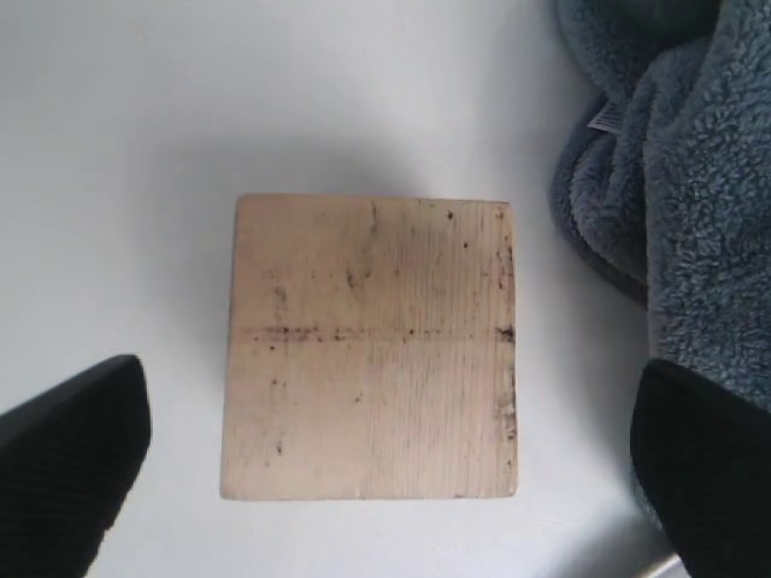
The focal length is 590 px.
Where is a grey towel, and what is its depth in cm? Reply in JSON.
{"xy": [689, 216], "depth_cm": 17.2}
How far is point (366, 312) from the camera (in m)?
0.159
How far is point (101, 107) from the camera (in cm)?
23.5
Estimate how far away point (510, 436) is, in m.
0.157
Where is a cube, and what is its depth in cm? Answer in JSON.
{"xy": [370, 347], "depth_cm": 15.7}
